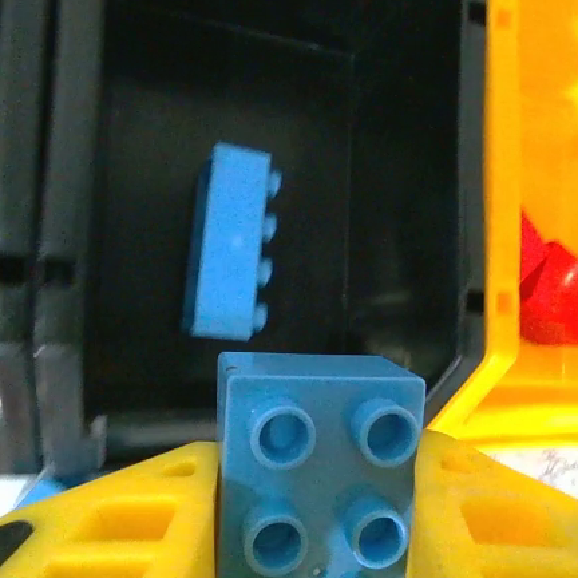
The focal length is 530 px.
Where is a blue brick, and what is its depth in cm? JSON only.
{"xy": [237, 181], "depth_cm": 17.6}
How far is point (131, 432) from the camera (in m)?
0.15
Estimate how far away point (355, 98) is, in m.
0.22
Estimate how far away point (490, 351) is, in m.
0.15
